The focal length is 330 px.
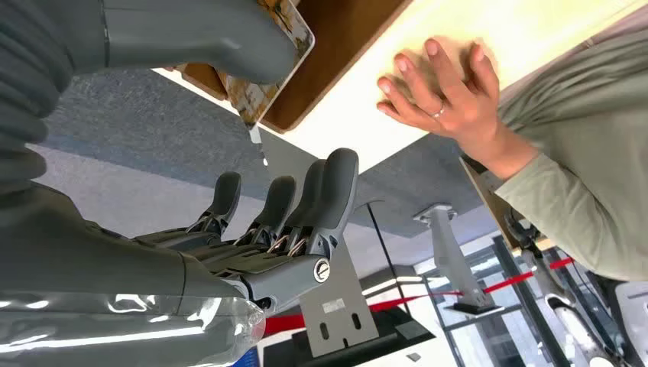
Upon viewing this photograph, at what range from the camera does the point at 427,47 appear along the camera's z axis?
1.138ft

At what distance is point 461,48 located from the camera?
37.5 centimetres

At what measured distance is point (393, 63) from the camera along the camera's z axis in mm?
371

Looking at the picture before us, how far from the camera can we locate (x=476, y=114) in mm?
398

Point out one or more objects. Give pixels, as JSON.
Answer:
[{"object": "patterned card", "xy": [255, 99]}]

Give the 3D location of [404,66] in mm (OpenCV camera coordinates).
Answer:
(88, -131, 355)

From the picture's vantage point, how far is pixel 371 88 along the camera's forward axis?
1.316 ft

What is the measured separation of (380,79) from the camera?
0.384 meters

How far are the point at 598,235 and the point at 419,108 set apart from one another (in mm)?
474

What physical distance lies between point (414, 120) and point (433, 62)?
0.079m

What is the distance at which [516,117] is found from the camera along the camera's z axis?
0.809 m

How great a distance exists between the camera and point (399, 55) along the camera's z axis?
35.5cm

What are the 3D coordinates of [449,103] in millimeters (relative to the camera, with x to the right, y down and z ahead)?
(151, -100, 389)
